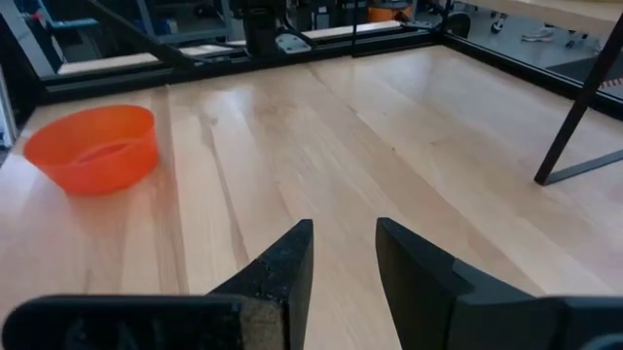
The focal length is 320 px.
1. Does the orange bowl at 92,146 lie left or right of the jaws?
left
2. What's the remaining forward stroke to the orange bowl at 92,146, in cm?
24.6
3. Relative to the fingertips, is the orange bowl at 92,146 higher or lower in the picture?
higher
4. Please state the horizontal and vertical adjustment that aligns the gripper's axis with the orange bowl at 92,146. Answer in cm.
25.9 to the left / 3.6 down
